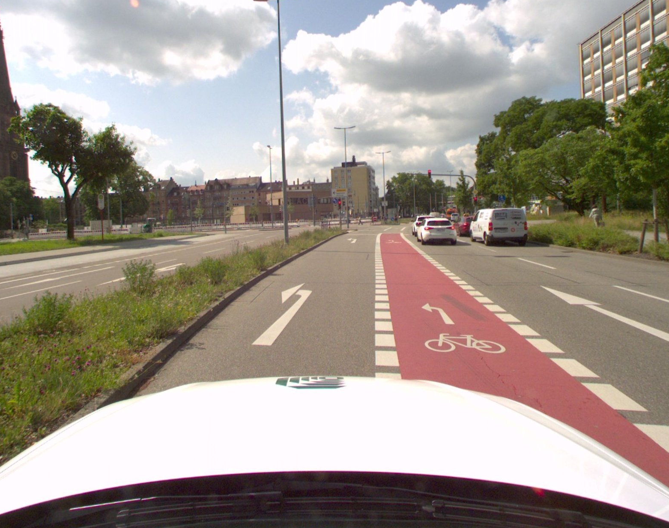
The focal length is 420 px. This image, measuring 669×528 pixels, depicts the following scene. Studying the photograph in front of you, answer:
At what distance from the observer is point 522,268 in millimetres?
12400

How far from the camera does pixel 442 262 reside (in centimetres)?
1434

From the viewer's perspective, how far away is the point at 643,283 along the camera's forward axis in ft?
32.0

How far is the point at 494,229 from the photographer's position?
20.9m

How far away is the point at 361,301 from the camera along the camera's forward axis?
7837 mm

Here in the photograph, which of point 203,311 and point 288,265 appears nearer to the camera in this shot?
point 203,311

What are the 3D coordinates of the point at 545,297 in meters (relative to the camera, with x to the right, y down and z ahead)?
(3.87, 0.58, 8.13)

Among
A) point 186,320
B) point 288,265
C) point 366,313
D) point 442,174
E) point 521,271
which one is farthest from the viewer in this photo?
point 442,174

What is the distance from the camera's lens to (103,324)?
17.3ft

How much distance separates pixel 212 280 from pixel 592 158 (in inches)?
994

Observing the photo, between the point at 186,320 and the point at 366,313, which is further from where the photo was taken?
the point at 366,313

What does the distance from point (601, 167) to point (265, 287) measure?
78.5 feet

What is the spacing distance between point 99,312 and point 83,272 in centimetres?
960

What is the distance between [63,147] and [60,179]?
2770mm

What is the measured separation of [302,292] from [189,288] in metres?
2.26

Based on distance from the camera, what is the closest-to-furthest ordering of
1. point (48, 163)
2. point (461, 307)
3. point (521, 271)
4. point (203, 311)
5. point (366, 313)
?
point (203, 311), point (366, 313), point (461, 307), point (521, 271), point (48, 163)

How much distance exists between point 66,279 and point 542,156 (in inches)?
1572

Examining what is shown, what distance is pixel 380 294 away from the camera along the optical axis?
8468mm

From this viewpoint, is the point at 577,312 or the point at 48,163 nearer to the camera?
the point at 577,312

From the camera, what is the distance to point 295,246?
62.7 ft

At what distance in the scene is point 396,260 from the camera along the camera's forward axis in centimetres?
1492

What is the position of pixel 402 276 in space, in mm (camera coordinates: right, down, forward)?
(1721, 289, 11010)

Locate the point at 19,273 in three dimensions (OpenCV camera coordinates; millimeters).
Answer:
(-12247, 364, 15333)
